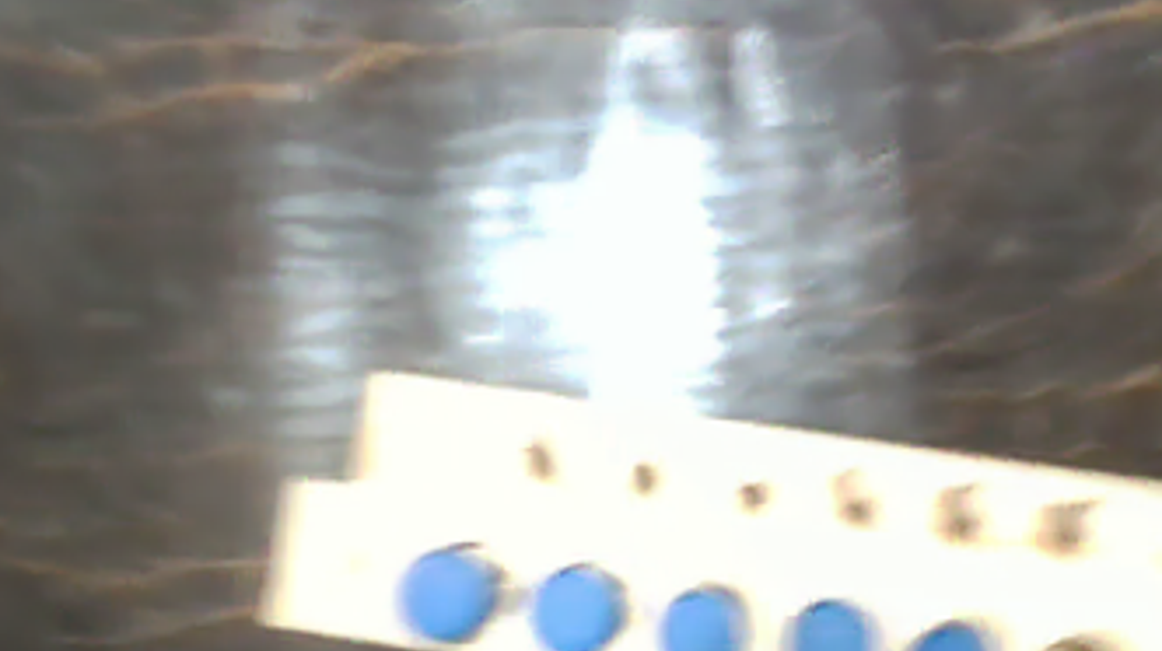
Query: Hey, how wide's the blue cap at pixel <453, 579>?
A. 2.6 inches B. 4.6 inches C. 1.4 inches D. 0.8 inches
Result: D
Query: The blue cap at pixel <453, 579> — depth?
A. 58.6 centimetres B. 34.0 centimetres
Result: B
